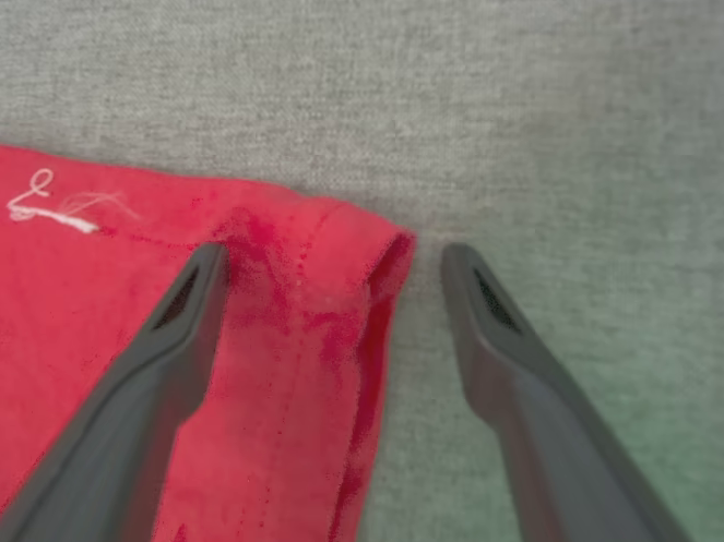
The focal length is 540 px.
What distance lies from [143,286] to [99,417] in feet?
0.173

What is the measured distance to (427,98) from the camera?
109 millimetres

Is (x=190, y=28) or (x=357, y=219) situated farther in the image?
(x=190, y=28)

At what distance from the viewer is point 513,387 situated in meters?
0.080

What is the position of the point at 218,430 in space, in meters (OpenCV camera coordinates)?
(-0.030, 0.034, 0.115)

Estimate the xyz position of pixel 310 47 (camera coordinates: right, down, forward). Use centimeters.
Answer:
(-1.1, -4.9, 11.4)

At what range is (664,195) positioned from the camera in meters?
0.101

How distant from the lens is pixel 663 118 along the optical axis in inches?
3.98

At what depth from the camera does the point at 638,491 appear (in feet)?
0.221

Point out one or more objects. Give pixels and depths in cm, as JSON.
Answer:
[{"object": "red hem", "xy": [304, 320], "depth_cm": 10.9}]

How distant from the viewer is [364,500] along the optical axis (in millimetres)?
112

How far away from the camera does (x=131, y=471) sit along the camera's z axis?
2.58 inches

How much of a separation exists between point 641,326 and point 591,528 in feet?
0.159

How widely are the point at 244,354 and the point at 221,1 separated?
8.2 centimetres

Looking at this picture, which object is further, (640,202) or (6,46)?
(6,46)

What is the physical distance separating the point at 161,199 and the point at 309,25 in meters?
0.051

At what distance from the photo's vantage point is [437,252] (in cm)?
10.8
